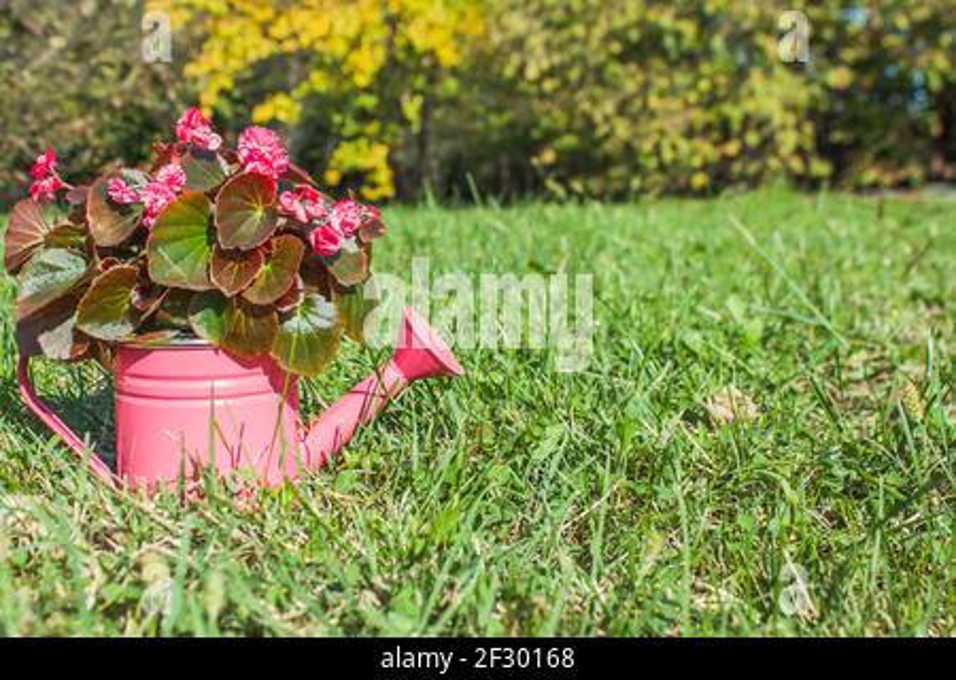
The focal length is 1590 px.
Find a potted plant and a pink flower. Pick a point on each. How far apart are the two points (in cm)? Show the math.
Potted plant: at (200, 300), depth ≈ 107.8 cm
Pink flower: at (160, 192), depth ≈ 108.1 cm
Difference in the image plane ≈ 7.9 cm
Depth difference = 108.1 - 107.8 = 0.3 cm
Distance = √(difference in the image plane² + depth difference²) = √(7.9² + 0.3²) = 7.9 cm
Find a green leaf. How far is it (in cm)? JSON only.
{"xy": [181, 245], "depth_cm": 106.9}
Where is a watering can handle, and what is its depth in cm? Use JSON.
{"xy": [60, 423], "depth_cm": 110.9}
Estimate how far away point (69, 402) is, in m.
1.301
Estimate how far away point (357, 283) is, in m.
1.114
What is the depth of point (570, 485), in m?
1.160
